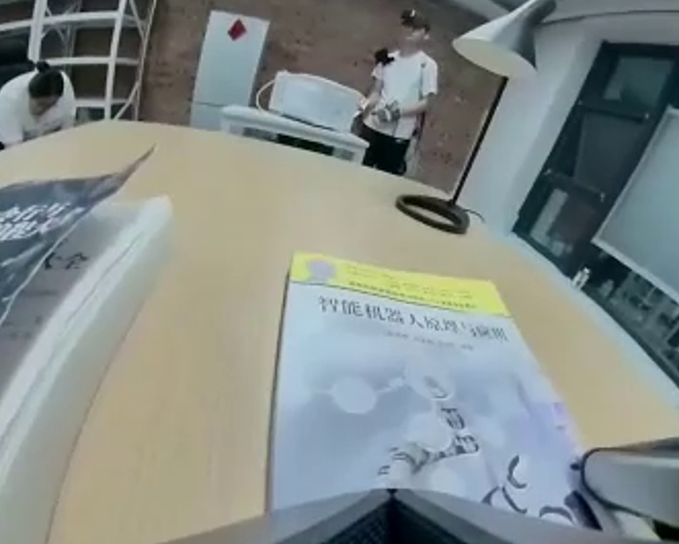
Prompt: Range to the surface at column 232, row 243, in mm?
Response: 282 mm

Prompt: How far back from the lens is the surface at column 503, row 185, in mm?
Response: 2867 mm

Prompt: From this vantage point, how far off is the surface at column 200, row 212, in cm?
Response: 32.8 cm

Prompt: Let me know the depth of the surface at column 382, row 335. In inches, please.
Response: 7.8 in

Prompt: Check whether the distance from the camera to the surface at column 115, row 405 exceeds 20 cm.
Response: no

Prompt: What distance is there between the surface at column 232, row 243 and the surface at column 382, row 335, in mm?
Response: 165 mm

